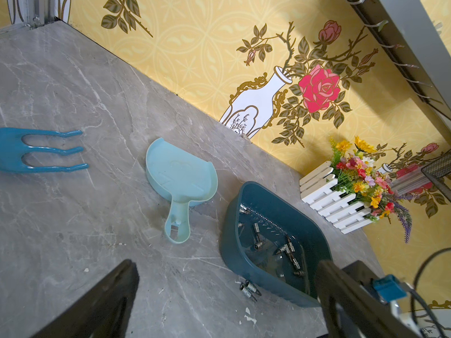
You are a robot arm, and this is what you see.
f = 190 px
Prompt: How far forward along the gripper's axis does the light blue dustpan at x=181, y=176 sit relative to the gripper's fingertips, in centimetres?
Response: 26.1 centimetres or so.

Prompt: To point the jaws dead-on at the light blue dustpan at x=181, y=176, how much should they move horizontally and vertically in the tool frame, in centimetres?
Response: To line the gripper up with the light blue dustpan at x=181, y=176 in its own frame, it should move 8.3 centimetres to the left and 10.2 centimetres down.

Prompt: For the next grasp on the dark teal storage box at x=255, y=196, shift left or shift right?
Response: Right.

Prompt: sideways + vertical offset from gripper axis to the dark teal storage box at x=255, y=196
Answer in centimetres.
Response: Move 6.8 centimetres to the right and 15.4 centimetres down.

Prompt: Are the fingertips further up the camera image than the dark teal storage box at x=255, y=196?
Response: No.

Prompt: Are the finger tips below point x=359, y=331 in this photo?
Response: No.

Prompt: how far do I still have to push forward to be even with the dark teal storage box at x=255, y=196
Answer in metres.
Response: Approximately 0.272 metres.

